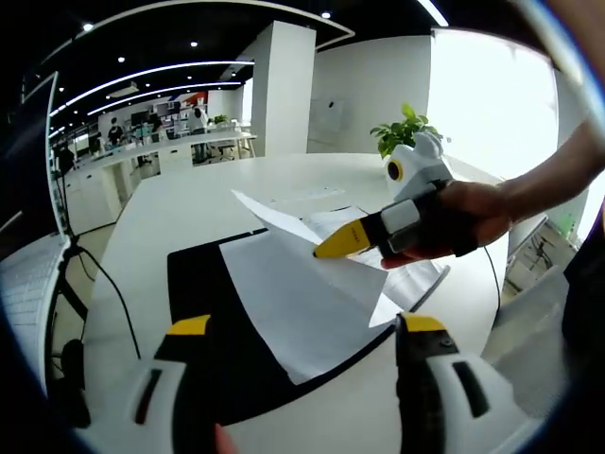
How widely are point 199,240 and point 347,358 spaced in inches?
13.72

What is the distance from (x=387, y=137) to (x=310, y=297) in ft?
2.86

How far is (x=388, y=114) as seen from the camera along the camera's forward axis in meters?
2.32

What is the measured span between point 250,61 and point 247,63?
0.13 m

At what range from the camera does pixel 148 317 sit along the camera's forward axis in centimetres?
20.3

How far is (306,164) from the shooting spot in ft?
3.19

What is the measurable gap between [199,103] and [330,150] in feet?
17.69

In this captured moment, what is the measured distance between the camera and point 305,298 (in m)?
0.27

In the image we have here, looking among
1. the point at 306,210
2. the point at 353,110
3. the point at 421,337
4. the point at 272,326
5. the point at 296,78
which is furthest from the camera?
the point at 353,110

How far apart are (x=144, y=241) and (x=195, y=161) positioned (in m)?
4.27

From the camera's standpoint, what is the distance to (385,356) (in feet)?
0.65

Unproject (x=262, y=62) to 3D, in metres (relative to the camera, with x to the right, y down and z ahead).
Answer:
(-0.634, -2.415, 2.157)

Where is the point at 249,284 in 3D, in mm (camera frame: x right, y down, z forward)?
(-87, 89, 291)

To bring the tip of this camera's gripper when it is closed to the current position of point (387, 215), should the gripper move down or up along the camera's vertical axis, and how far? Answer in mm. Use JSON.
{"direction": "up", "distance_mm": 68}

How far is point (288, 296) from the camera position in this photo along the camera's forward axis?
0.28 meters

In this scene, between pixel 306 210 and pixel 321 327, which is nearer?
pixel 321 327

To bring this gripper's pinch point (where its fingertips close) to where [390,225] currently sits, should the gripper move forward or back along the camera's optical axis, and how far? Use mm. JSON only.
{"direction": "forward", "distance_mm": 46}

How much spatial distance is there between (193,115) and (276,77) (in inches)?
97.79

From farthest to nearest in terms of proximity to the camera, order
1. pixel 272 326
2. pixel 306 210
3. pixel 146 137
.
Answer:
pixel 146 137, pixel 306 210, pixel 272 326

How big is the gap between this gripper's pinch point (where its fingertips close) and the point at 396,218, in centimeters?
11.0

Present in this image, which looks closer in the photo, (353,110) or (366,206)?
(366,206)

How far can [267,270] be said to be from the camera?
1.050 feet

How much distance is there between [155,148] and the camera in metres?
1.77

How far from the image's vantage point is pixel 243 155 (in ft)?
10.94

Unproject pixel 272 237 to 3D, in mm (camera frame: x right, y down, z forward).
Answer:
(-65, 23, 398)

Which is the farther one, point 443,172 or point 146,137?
point 146,137

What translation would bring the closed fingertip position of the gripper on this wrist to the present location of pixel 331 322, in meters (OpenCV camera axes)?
(0.031, 0.067, 0.124)
